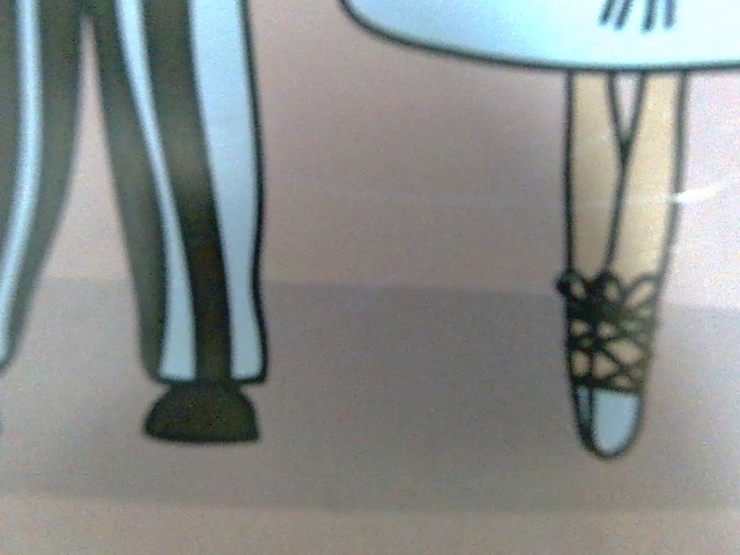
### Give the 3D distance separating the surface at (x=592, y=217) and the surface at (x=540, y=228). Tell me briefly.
A string stretched from the surface at (x=592, y=217) to the surface at (x=540, y=228) would measure 0.3 inches.

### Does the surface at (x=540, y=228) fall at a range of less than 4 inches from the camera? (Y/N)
Y.

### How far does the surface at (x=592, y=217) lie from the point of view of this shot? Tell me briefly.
The surface at (x=592, y=217) lies at roughly 2.5 inches from the camera.

